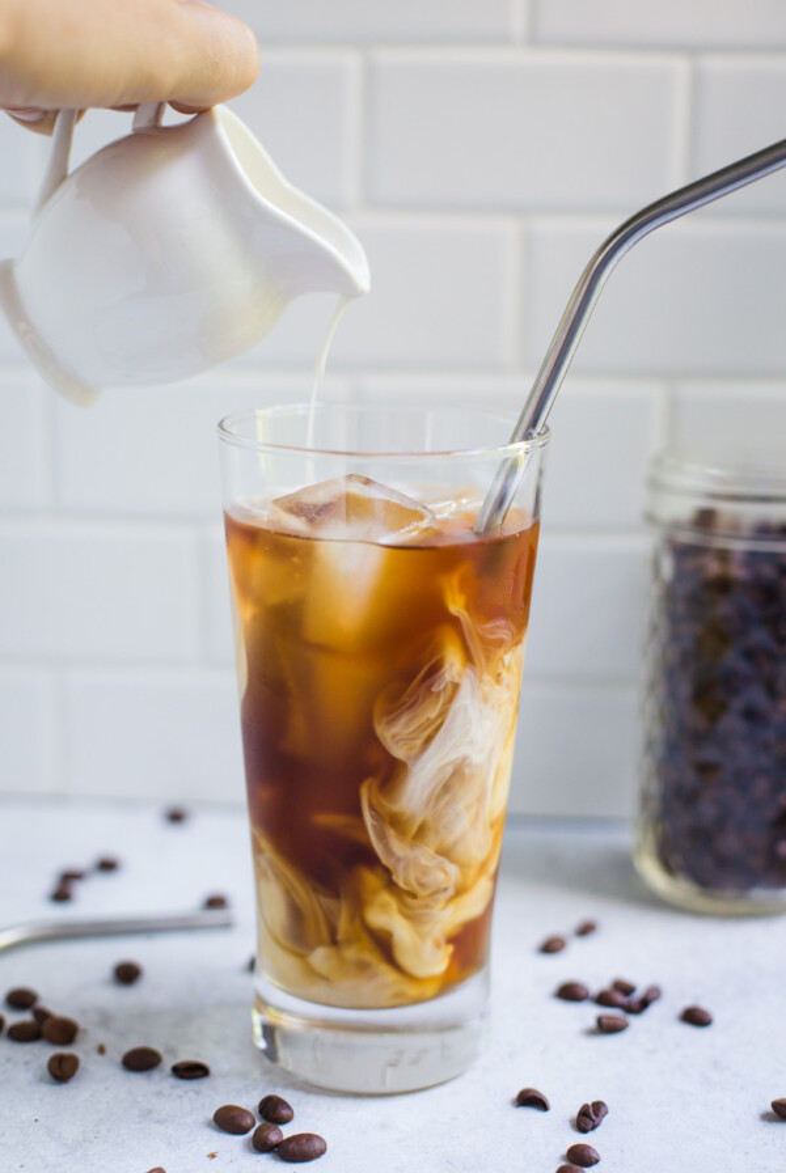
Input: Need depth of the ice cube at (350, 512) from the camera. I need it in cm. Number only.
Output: 42.7
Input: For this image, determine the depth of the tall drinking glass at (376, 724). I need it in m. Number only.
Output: 0.436
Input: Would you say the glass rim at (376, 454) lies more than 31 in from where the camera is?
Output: No.
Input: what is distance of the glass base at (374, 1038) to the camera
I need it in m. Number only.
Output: 0.455
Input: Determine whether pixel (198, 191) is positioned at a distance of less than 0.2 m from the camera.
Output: No.
